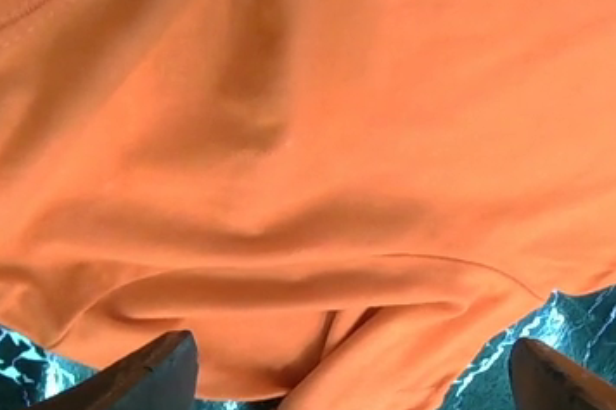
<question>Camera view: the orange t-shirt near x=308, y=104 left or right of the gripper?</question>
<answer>left</answer>
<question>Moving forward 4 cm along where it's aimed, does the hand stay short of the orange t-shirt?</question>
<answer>yes</answer>
